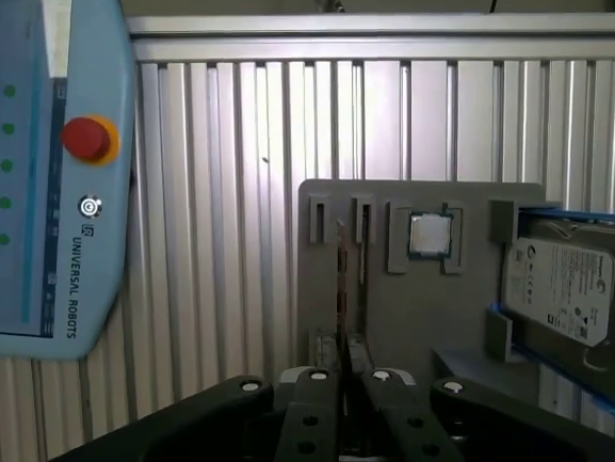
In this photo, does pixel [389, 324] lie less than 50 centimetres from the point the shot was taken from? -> yes
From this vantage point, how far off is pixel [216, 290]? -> 35.7 centimetres
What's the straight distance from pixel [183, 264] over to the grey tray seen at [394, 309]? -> 18.2 centimetres
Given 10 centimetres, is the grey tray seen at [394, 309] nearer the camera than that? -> no
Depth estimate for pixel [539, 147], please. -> 35.4 centimetres
